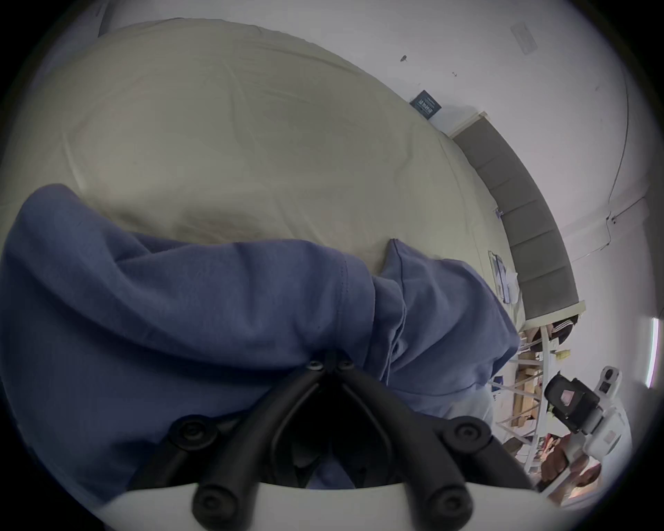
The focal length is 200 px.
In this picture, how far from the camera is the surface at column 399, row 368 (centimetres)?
13 cm

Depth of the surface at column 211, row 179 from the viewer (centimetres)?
10 cm

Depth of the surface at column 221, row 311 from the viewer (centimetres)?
8 cm

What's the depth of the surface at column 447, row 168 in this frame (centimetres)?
45 cm

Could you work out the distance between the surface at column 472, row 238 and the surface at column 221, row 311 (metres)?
0.48 m

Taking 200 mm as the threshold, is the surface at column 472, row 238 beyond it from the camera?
Yes

